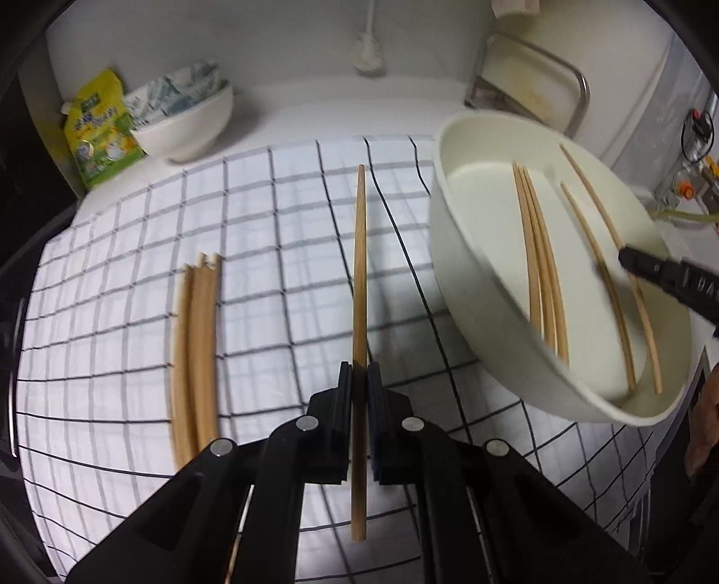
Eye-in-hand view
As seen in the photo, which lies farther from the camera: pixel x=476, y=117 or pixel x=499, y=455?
pixel x=476, y=117
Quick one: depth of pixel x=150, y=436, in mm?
131
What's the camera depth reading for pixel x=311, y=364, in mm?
166
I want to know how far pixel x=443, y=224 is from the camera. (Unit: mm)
140
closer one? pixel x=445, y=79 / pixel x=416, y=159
pixel x=416, y=159
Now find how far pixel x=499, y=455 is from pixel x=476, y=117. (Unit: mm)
246
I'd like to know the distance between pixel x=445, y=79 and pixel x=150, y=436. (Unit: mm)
581
